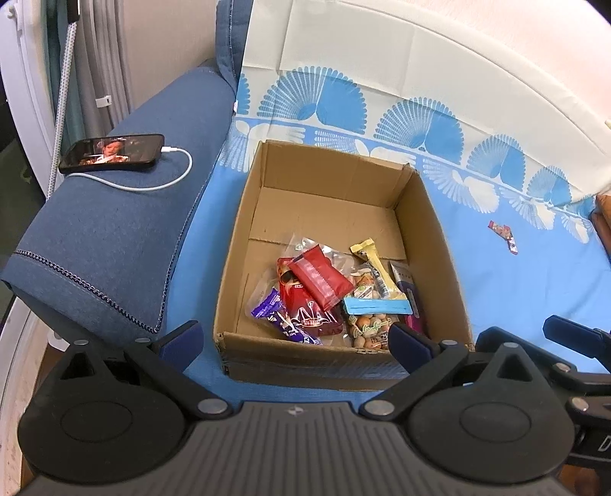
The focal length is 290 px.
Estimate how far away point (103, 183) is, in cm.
29.6
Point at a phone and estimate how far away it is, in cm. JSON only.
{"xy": [113, 152], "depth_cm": 32.2}
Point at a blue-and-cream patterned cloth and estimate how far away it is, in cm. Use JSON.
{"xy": [516, 298], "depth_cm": 47.4}
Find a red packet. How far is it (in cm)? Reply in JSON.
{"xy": [319, 281], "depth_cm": 37.1}
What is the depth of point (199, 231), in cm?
47.4
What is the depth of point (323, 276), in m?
0.375
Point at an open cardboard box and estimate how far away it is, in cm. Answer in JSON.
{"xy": [435, 237], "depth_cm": 38.7}
